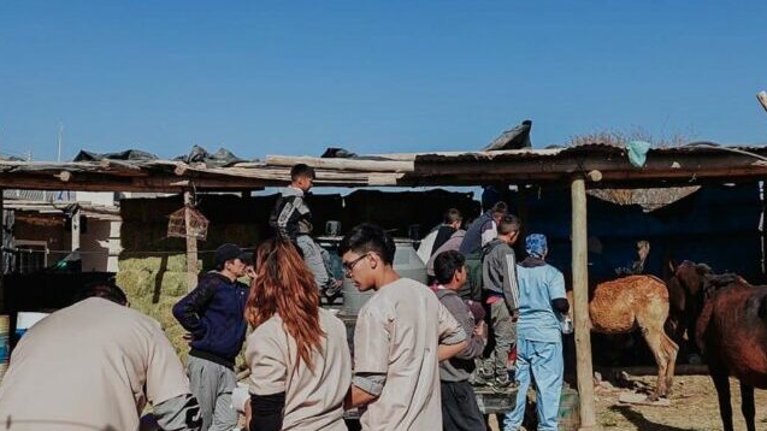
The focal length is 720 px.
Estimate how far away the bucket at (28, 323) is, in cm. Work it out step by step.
Endpoints: (16, 339), (48, 313)
Physical span ≈ 39.4 cm
Span in the image = √((48 − 16)² + (339 − 313)²) = 41 px
Depth = focal length × physical span ÷ span in the image = 720 × 39.4 ÷ 41 = 691.9 cm
